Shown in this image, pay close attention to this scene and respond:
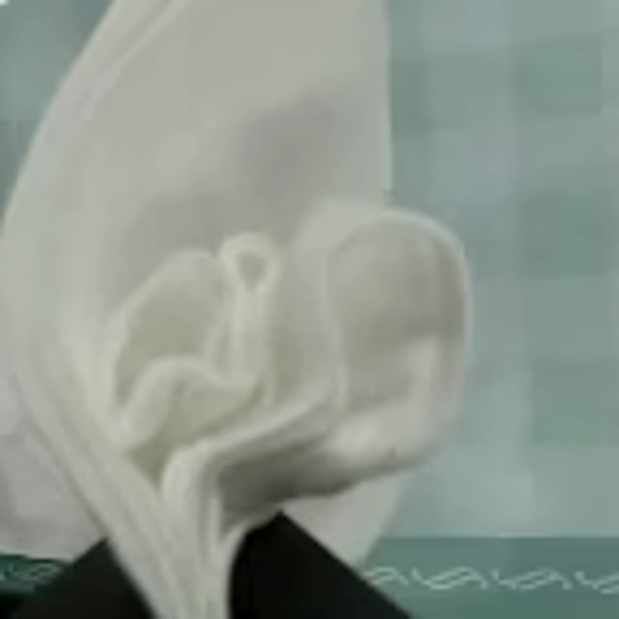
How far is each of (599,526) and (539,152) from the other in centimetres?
17.6

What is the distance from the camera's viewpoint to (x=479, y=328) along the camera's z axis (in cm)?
47.6

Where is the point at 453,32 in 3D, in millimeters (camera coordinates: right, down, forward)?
(72, -140, 510)

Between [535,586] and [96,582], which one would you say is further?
[535,586]

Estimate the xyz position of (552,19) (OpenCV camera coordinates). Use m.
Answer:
(0.118, -0.142, 0.501)

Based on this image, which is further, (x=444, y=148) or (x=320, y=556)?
(x=444, y=148)

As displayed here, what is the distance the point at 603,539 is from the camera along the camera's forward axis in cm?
44.6

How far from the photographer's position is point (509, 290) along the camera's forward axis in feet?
1.567

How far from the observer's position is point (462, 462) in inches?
18.33

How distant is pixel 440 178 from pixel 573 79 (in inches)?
3.05

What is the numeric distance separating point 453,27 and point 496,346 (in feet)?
0.540

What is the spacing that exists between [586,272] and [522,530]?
0.399 ft

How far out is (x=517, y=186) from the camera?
0.488 meters

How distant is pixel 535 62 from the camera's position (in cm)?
49.9

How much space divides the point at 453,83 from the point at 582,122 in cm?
6.5

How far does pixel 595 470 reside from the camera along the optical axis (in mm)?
453

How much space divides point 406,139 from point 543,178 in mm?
69

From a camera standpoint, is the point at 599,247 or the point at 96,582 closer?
the point at 96,582

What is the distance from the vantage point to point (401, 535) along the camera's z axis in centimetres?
46.5

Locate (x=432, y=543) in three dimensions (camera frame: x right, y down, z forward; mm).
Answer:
(56, 107, 461)

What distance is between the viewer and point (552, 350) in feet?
1.534
